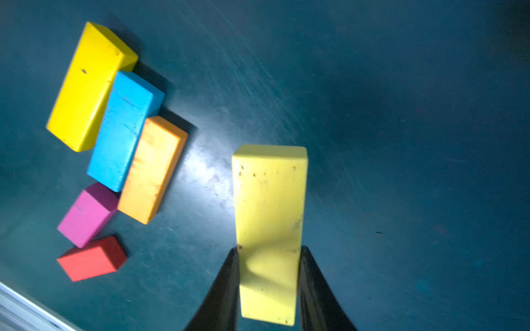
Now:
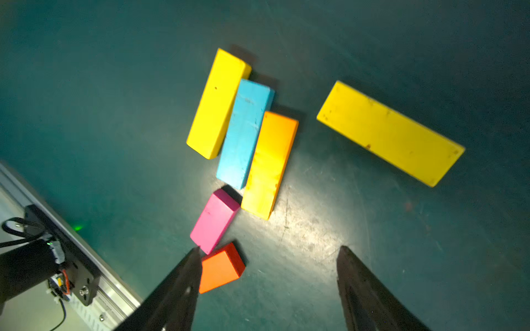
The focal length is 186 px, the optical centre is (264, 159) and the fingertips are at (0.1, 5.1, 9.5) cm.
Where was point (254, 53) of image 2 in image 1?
[141, 38]
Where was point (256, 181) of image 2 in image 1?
[135, 187]
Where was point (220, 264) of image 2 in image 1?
[94, 258]
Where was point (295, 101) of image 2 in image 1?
[188, 111]
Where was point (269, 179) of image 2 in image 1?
[150, 187]
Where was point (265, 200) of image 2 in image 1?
[145, 206]
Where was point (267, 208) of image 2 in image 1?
[147, 214]
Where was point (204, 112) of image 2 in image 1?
[69, 97]
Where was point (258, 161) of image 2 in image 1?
[138, 167]
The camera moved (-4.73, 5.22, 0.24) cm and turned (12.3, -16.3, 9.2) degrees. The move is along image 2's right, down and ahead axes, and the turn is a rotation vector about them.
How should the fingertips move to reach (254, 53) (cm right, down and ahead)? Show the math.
Same point in image 1: (141, 38)
Lens distortion: small
Corrected for the turn = (141, 38) rotated by (-12.3, 16.3, -9.2) degrees = (203, 112)
Parallax in y = 112 - 53 = 59 px
Pixels from centre = 112 - 159 = -47 px
Depth = (focal length * move down - pixels from centre * move ahead) / parallax = (186 * 5.22 - (-47) * 0.24) / 59 = (970.92 - (-11.28)) / 59 = 982.2 / 59 = 16.6 cm
Right of the camera ~ -0.9 cm
Down from the camera ~ -8.8 cm
Offset = (right, down, depth) - fingertips = (-0.9, -8.8, 16.6) - (0.1, 5.1, 9.5) = (-1.0, -13.9, 7.1) cm
Is that point where the fingertips would close? no
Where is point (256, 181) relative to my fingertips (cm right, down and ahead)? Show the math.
Same point in image 1: (135, 187)
Lens distortion: small
Corrected for the turn = (135, 187) rotated by (-12.3, 16.3, -9.2) degrees = (205, 238)
Parallax in y = 238 - 181 = 57 px
Pixels from centre = 238 - 159 = 79 px
Depth = (focal length * move down - pixels from centre * move ahead) / parallax = (186 * 5.22 - 79 * 0.24) / 57 = (970.92 - 18.96) / 57 = 951.96 / 57 = 16.7 cm
Right of the camera = (x - centre x) * depth / focal length = (256 - 264) * 16.7 / 186 = -0.7 cm
Down from the camera = (y - centre y) * depth / focal length = (181 - 159) * 16.7 / 186 = 2.0 cm
Offset = (right, down, depth) - fingertips = (-0.7, 2.0, 16.7) - (0.1, 5.1, 9.5) = (-0.8, -3.1, 7.2) cm
Is that point where the fingertips would close? no
